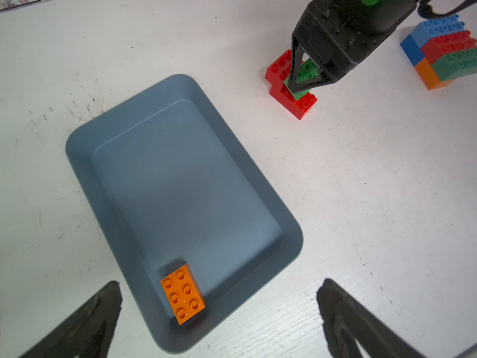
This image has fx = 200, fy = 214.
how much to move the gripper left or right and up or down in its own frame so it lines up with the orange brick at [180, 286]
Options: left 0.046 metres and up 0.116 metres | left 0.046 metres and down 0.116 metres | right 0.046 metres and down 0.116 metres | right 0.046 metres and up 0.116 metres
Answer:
left 0.046 metres and down 0.116 metres
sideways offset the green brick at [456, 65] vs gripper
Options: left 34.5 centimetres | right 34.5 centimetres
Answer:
right 34.5 centimetres
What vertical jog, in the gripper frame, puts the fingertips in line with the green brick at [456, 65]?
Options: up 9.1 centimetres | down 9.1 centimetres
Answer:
up 9.1 centimetres
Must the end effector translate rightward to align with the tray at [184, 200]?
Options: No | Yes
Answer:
No
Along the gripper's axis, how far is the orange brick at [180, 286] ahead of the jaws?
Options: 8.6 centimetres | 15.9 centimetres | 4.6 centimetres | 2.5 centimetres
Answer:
8.6 centimetres
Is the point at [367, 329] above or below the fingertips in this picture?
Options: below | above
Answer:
below
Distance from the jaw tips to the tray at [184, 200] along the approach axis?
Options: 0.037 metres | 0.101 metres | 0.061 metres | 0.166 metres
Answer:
0.166 metres
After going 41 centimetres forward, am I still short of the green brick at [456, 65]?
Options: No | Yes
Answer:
No
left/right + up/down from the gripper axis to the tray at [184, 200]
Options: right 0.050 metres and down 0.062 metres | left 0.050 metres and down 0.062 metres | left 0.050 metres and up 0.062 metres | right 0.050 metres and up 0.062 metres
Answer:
left 0.050 metres and down 0.062 metres
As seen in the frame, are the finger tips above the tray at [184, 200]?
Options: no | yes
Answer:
no
